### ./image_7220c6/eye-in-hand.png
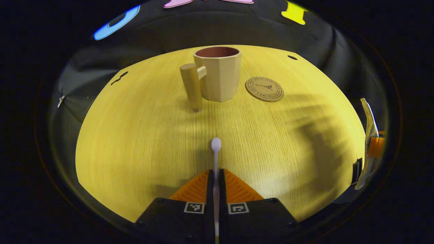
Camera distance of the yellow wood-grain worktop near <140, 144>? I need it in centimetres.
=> 16.3 cm.
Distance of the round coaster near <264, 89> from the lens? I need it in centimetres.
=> 21.6 cm.
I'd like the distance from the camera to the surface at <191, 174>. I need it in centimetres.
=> 13.7 cm.
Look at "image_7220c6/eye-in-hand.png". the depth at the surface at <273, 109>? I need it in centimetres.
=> 18.8 cm.
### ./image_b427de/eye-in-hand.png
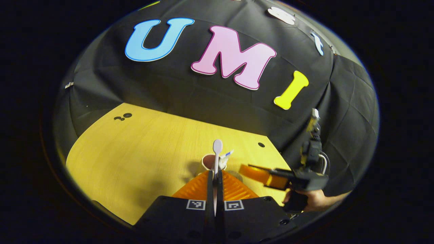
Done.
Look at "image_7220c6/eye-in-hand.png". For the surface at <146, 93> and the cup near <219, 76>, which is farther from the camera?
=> The surface at <146, 93>.
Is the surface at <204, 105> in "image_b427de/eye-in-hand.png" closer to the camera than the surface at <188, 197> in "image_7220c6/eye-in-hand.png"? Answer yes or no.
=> No.
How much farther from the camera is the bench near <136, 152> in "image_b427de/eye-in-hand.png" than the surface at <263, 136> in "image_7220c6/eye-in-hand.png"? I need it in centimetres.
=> 13.7 cm.
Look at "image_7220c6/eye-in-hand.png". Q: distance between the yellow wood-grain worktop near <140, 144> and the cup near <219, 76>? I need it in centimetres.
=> 18.4 cm.
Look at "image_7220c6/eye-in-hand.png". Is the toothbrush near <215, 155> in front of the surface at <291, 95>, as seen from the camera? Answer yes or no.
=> Yes.
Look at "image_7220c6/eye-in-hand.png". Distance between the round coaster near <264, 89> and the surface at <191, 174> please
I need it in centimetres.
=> 22.6 cm.
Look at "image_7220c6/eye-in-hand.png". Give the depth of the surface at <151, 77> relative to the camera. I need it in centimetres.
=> 28.0 cm.
